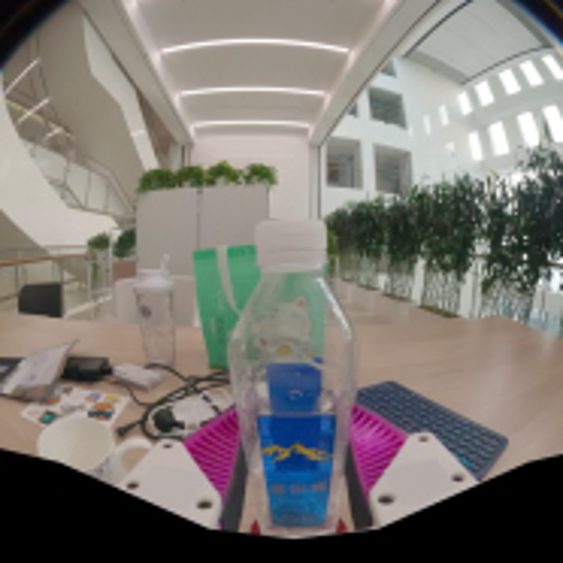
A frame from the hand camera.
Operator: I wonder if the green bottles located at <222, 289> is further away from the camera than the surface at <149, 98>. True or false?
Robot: False.
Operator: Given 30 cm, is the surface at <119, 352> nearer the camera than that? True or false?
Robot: False.
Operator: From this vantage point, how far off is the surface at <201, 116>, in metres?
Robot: 6.678
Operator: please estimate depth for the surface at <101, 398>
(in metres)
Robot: 0.357
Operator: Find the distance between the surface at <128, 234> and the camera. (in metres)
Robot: 2.820
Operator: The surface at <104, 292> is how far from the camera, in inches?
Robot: 121.6
